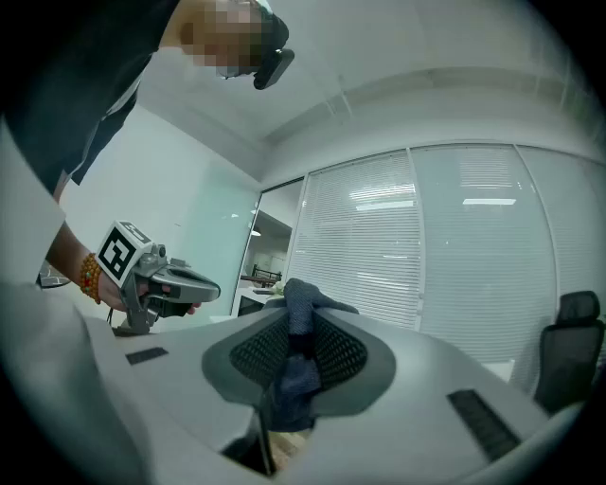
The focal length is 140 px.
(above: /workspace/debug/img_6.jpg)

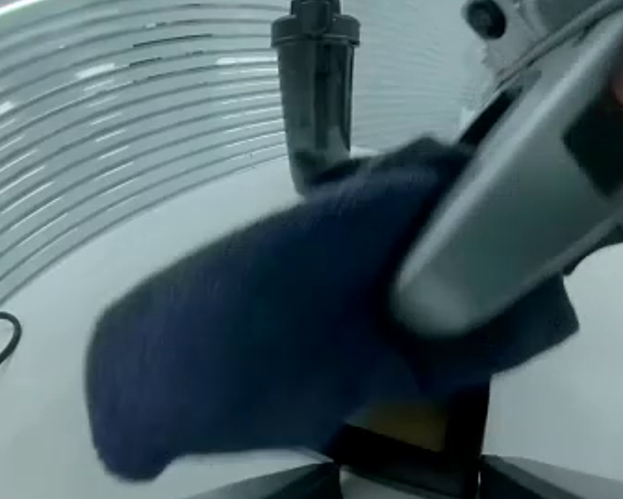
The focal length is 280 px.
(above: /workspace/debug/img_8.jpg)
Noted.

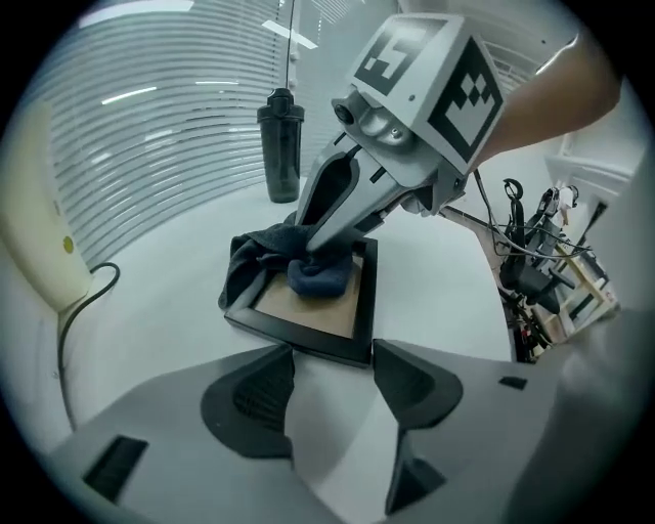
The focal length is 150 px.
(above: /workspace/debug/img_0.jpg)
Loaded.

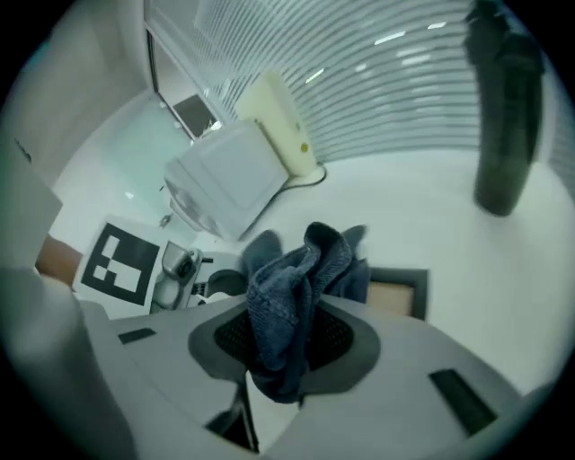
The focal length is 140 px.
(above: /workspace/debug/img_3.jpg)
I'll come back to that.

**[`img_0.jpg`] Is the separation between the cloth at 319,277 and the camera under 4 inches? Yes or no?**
no

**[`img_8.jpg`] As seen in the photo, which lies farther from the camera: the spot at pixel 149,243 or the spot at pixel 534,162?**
the spot at pixel 149,243

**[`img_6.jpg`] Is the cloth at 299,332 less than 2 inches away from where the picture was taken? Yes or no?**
no

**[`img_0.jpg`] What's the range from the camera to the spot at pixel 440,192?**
3.4 inches

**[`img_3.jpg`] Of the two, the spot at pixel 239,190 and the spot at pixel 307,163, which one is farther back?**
the spot at pixel 307,163

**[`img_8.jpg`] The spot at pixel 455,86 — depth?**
30.9 inches

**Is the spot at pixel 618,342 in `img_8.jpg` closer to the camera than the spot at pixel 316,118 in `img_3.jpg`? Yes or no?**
yes

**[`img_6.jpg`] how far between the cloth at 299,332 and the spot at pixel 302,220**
56.3 inches

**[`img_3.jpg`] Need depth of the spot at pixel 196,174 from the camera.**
10.0 inches

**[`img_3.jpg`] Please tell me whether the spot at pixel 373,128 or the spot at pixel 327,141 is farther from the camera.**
the spot at pixel 327,141

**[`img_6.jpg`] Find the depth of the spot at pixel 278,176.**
81.8 inches

